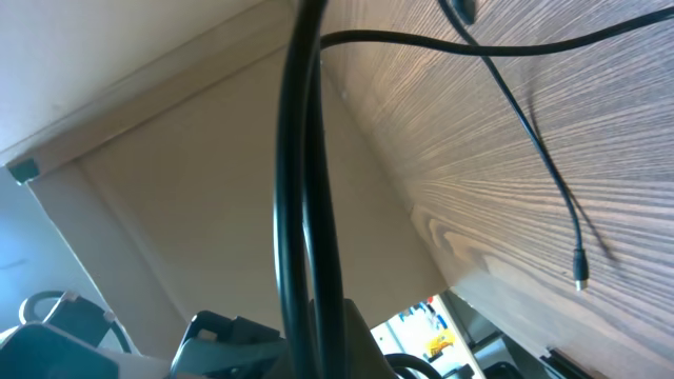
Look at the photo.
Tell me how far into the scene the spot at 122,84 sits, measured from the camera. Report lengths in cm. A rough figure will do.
about 77 cm
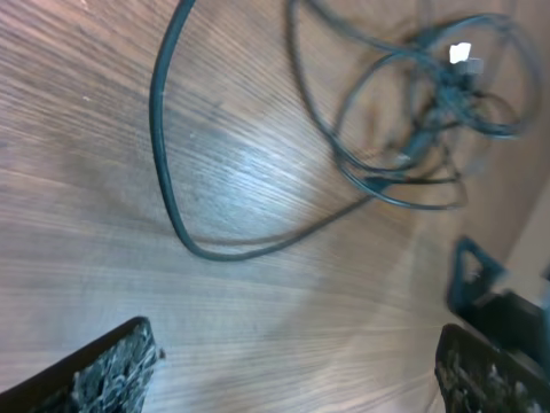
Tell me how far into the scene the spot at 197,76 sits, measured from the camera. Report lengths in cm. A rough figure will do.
about 17 cm
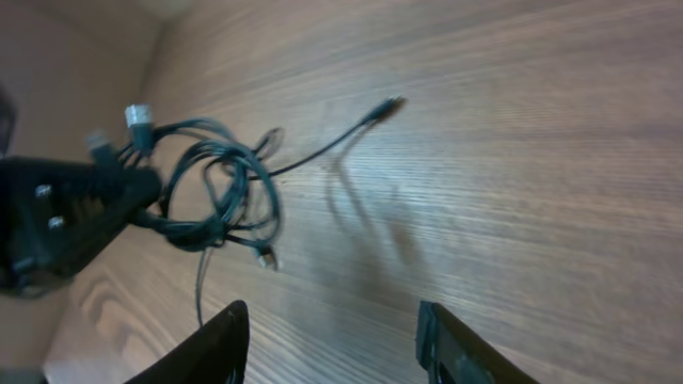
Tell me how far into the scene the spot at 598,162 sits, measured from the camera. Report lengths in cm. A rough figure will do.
about 20 cm
